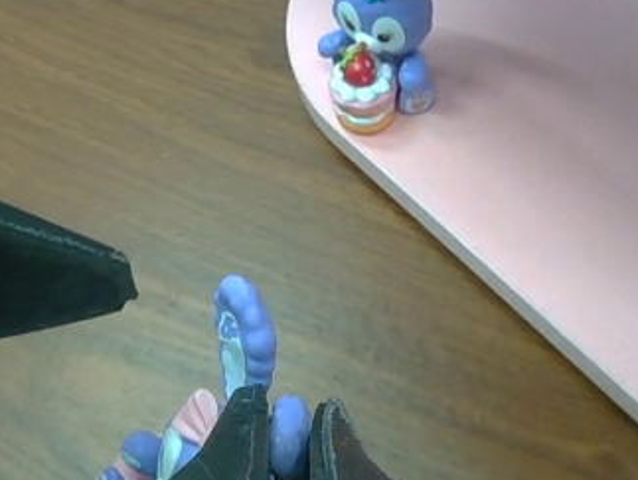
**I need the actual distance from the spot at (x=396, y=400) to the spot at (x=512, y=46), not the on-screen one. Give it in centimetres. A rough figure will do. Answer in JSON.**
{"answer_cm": 15}

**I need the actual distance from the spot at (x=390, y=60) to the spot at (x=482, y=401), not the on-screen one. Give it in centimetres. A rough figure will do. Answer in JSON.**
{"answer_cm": 13}

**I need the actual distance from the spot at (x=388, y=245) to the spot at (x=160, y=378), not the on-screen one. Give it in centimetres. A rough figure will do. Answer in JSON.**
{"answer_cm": 11}

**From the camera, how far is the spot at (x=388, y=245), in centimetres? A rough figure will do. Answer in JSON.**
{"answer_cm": 32}

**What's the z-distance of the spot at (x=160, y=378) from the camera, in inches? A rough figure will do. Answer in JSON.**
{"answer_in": 12}

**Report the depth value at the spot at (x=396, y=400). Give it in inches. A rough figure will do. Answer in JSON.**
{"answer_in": 11}

